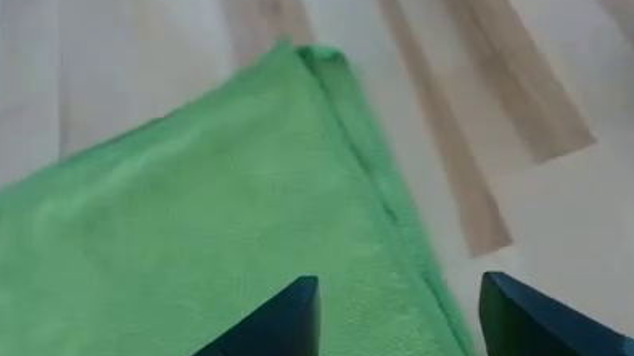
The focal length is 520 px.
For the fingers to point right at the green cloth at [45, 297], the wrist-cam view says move down.
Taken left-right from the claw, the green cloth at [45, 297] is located 137 mm left.
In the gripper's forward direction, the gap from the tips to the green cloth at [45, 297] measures 93 mm.
